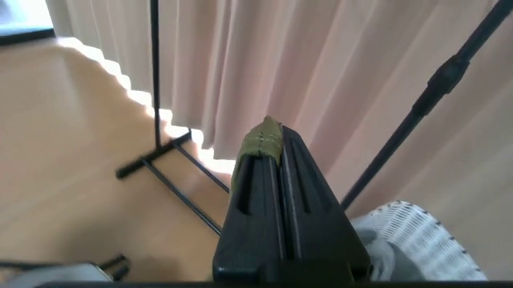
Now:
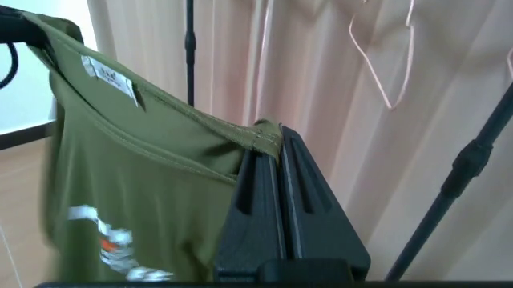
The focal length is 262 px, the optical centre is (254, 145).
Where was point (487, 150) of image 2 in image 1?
[465, 65]
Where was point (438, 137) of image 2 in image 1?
[412, 63]
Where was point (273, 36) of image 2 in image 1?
out of view
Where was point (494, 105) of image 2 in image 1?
[472, 30]
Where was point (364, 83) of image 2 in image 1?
[349, 0]
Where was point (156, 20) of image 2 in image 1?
out of view
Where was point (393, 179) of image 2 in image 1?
[362, 107]
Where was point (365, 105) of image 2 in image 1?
[347, 25]
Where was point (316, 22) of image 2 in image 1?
out of view
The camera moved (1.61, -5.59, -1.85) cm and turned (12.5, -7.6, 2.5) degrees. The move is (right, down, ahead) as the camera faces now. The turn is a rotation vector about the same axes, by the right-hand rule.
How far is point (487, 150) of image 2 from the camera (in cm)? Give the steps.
Match in image 1: (465, 65)
Lens distortion: small
Without the rotation = (465, 65) rotated by (-12.5, 7.6, -2.5) degrees = (514, 108)
Shift in y = 108 - 150 = -42 px
Pixels from centre = 108 - 145 = -37 px
Depth = (focal length · move down - pixels from centre · move ahead) / shift = (262 · (-5.59) - (-37) · (-1.85)) / (-42) = (-1464.58 - 68.45) / (-42) = -1533.03 / (-42) = 36.5 cm
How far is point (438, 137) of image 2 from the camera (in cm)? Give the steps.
Match in image 1: (412, 63)
Lens distortion: small
Without the rotation = (412, 63) rotated by (-12.5, 7.6, -2.5) degrees = (452, 110)
Shift in y = 110 - 137 = -27 px
Pixels from centre = 110 - 145 = -35 px
Depth = (focal length · move down - pixels from centre · move ahead) / shift = (262 · (-5.59) - (-35) · (-1.85)) / (-27) = (-1464.58 - 64.75) / (-27) = -1529.33 / (-27) = 56.6 cm
